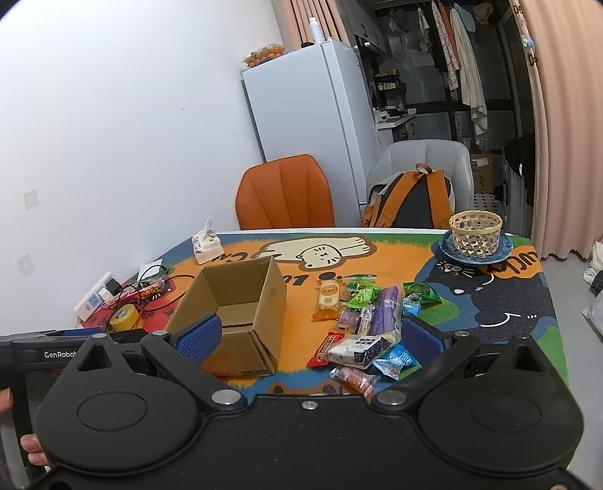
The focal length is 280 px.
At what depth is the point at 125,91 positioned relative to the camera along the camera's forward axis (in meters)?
0.80

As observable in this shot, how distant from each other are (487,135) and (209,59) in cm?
294.7

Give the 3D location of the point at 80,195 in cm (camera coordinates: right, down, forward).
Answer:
(-78.6, -18.2, 71.4)

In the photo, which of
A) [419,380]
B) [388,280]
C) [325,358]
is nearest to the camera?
[419,380]

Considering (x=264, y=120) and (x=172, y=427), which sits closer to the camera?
(x=172, y=427)

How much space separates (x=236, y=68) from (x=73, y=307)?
1394mm

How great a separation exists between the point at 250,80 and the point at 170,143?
0.59m

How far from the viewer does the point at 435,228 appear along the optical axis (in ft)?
2.86

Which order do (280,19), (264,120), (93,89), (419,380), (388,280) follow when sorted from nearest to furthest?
(419,380)
(388,280)
(93,89)
(264,120)
(280,19)

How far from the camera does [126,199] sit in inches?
34.76

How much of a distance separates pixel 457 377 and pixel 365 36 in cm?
269.4

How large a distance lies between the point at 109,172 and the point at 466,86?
8.826ft

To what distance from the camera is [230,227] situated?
136.2 cm

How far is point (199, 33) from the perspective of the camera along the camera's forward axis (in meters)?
1.04

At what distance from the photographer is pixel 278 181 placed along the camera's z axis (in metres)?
1.41

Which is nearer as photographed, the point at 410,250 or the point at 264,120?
the point at 410,250

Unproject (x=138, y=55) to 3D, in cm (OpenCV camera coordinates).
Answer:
(-71.3, -80.5, 80.5)

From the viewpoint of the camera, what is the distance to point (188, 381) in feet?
0.20

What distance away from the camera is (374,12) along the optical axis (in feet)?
7.55

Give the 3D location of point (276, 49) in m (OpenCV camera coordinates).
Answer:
(-0.169, -1.020, 1.180)

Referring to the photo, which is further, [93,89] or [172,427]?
[93,89]

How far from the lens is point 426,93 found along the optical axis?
276.2 centimetres

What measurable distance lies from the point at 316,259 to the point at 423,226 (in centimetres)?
43.3
